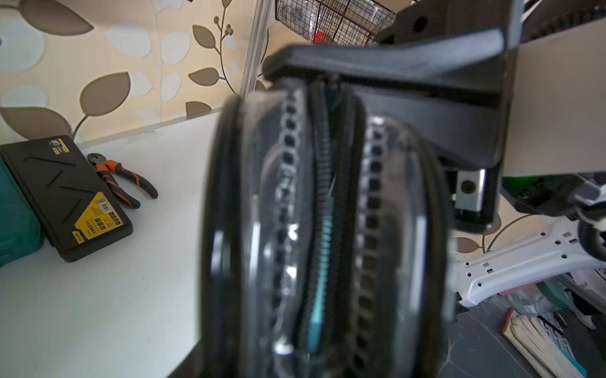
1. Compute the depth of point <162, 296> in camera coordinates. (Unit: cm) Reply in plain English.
Depth: 33.4 centimetres.
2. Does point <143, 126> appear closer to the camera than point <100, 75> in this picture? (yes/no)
No
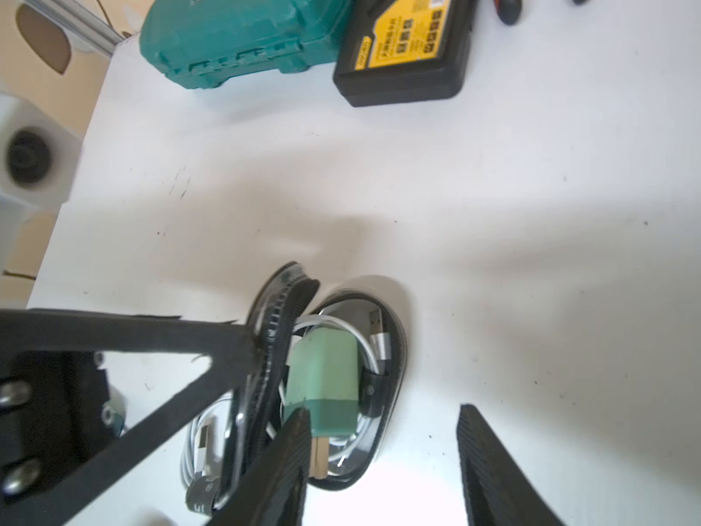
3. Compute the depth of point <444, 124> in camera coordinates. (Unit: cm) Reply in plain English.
Depth: 18.4 centimetres.
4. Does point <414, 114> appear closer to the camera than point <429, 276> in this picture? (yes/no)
No
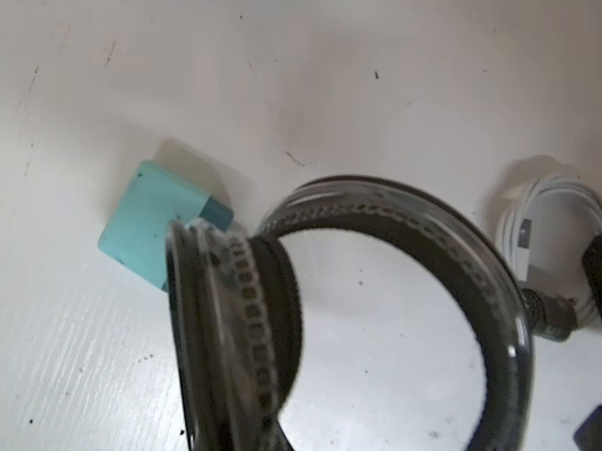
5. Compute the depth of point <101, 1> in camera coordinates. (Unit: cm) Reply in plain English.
Depth: 19.8 centimetres.
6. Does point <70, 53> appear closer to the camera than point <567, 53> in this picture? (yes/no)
Yes
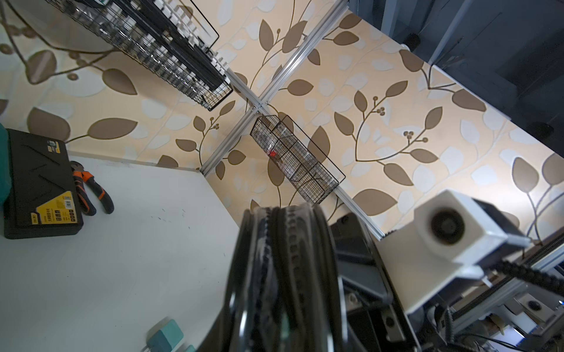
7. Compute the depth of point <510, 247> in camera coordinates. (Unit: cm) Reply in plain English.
Depth: 12.1 centimetres.
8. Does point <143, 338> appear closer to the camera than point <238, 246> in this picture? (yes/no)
No
